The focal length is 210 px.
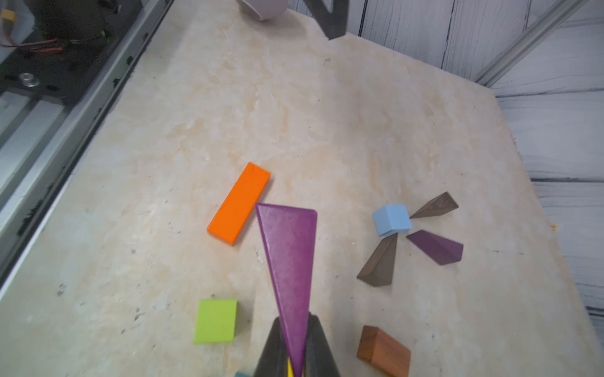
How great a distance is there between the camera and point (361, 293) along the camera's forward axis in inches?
9.30

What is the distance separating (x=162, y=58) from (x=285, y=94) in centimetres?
17.4

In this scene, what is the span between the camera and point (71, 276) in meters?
0.177

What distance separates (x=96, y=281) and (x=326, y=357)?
0.215 meters

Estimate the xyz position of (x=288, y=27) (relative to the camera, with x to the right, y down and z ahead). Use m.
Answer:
(-0.018, -0.304, 0.396)

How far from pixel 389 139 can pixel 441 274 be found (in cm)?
20.0

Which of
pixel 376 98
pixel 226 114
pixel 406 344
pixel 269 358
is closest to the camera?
pixel 269 358

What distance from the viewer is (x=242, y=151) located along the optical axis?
267mm

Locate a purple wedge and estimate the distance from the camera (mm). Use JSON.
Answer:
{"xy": [287, 248], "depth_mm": 79}

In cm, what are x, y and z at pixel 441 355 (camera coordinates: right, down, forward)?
(15.8, 15.9, 23.2)

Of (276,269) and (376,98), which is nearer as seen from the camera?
(276,269)

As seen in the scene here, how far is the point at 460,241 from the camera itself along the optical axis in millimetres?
302

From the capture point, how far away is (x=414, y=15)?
458 mm

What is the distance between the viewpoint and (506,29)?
455 mm

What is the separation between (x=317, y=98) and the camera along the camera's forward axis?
34.2cm

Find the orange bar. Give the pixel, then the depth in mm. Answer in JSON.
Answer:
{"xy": [240, 203], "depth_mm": 223}

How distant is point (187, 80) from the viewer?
288 millimetres

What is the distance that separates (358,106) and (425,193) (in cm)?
17.2

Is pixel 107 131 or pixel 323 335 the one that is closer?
pixel 323 335
